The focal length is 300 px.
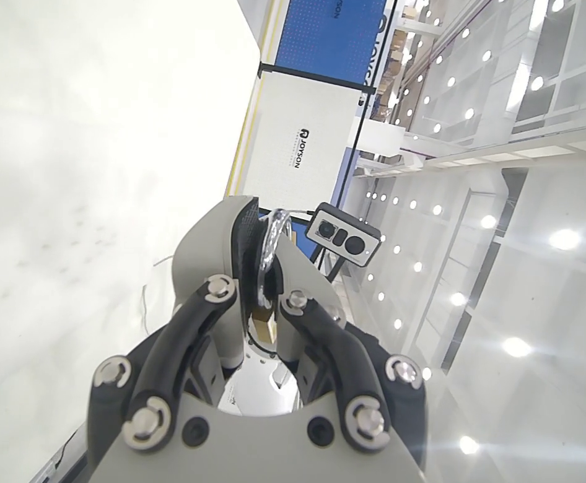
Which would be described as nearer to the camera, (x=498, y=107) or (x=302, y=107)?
(x=302, y=107)

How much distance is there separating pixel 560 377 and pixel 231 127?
17.410ft

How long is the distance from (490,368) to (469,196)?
3.04m

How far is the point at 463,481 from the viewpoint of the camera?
15.770ft

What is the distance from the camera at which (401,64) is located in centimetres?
719.1

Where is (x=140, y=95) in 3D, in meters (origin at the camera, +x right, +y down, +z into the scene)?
(-0.145, -0.139, 0.260)

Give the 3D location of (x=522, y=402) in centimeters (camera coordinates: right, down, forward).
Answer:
(320.5, 225.4, 427.7)

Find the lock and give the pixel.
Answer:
(264, 329)

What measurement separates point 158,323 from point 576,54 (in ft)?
21.64

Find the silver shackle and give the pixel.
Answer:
(272, 234)

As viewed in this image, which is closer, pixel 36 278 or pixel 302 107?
pixel 36 278

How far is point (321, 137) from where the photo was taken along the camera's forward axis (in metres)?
3.07

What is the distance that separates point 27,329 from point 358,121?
319.0 cm

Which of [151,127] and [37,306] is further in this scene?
[151,127]

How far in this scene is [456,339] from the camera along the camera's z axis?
5.91m

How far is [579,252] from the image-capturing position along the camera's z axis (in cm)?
395.6

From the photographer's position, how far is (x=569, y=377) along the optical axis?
151.32 inches

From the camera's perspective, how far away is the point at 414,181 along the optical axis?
23.658ft

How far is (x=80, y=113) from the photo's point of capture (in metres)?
0.20
